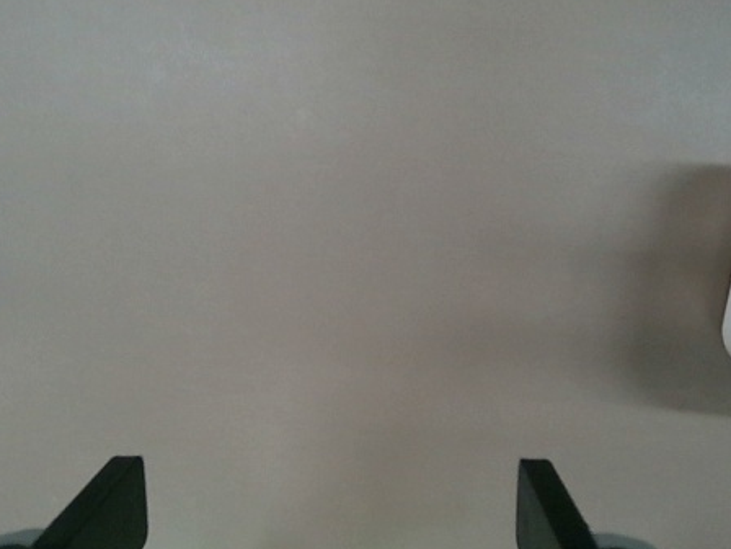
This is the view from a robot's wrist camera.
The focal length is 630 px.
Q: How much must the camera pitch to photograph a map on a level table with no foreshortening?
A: 13°
